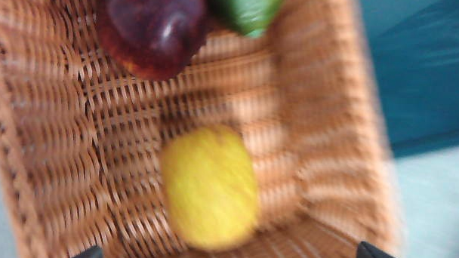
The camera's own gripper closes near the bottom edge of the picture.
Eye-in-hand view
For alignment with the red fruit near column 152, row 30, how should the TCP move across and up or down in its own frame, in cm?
Left by 4.0 cm; up by 7.6 cm
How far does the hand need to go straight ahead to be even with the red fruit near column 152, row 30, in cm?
7.8 cm
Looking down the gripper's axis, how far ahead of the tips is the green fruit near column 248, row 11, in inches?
4.0 in
